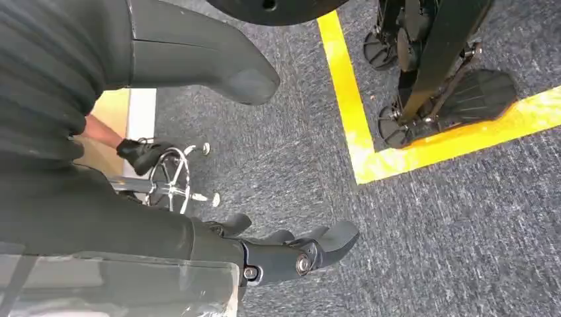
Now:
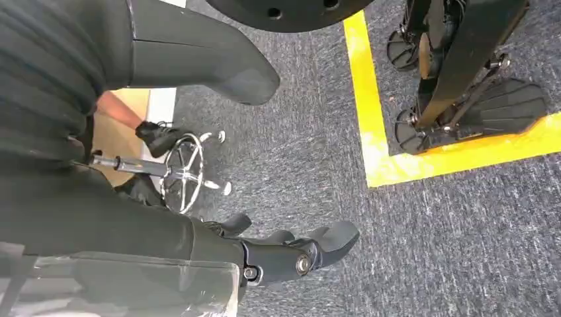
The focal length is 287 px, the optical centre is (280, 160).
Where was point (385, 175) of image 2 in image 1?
[373, 171]
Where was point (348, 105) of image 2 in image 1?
[331, 106]
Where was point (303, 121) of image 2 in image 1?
[287, 126]
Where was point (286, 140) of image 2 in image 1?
[272, 146]
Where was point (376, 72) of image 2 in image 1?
[355, 73]
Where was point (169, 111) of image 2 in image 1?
[150, 128]
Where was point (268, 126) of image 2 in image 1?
[253, 134]
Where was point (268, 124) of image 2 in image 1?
[252, 132]
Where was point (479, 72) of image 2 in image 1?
[454, 63]
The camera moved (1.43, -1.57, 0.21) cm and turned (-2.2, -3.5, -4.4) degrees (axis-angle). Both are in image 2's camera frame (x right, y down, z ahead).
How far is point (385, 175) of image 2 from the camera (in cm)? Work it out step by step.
In image 1: (373, 171)
Lens distortion: small
With the camera's turn undone = (373, 171) rotated by (2.2, 3.5, 4.4) degrees = (392, 168)
Disparity in x = 392 - 385 = 7 px, too small to triangulate
Depth by eye ≈ 61.8 cm
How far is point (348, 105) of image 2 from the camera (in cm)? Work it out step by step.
In image 1: (331, 106)
Lens distortion: small
With the camera's turn undone = (331, 106) rotated by (2.2, 3.5, 4.4) degrees = (354, 99)
Disparity in x = 354 - 348 = 6 px, too small to triangulate
Depth by eye ≈ 71.3 cm
